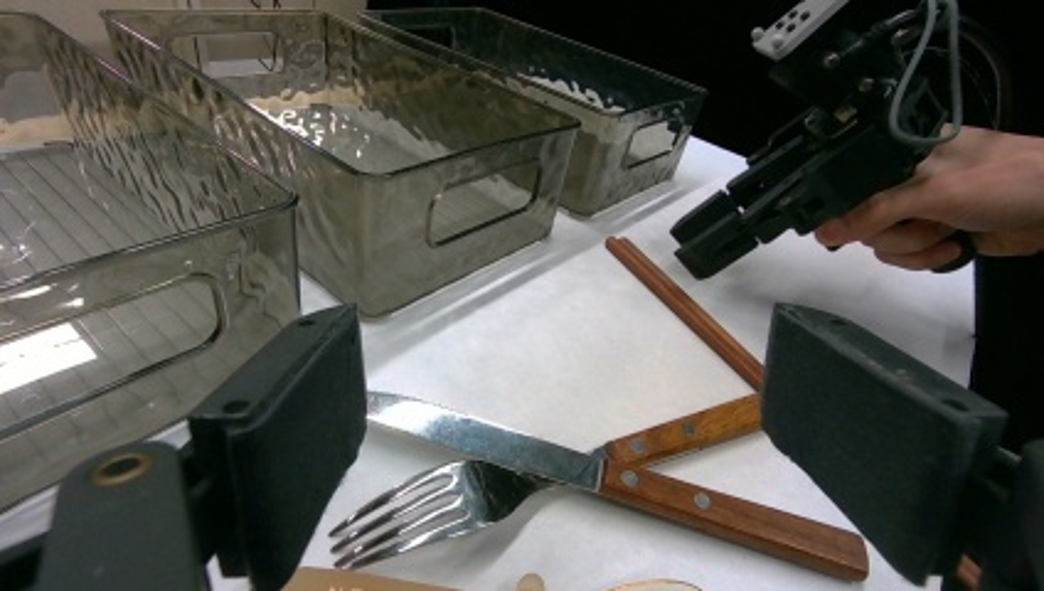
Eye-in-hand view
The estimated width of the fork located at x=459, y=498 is 2.3 cm.
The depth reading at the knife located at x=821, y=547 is 18.5 cm.
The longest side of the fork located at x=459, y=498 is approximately 6.4 cm.
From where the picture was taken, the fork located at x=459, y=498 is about 17.3 cm away.
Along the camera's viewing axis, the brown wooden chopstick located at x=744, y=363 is 27.3 cm out.
